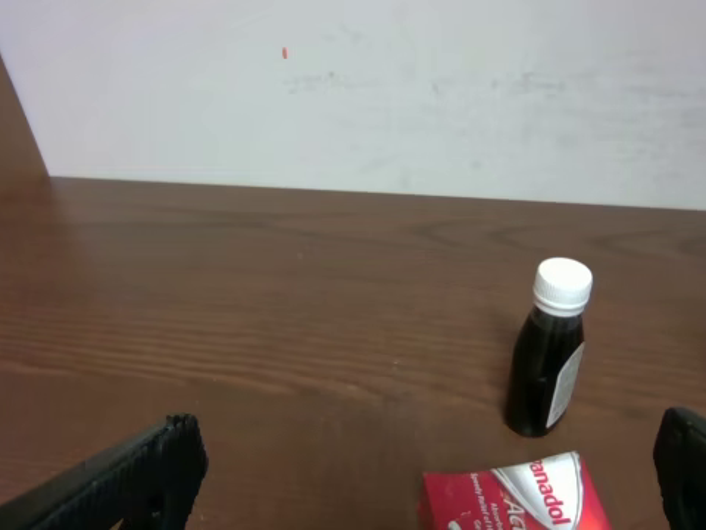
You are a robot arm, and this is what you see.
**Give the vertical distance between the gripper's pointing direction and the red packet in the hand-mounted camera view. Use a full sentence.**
Measured in the wrist cam image, the red packet's vertical distance from the end effector's aim line is 5.0 in down.

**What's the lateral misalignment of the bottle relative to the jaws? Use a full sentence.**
The side-to-side move that centers the gripper on the bottle is 2.9 in to the right.

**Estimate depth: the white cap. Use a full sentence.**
The camera is separated from the white cap by 10.1 in.

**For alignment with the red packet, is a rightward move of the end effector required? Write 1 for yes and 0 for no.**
1

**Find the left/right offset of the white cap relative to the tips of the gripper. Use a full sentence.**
To be in line with the white cap, the fingertips should slide 3.1 in to the right.

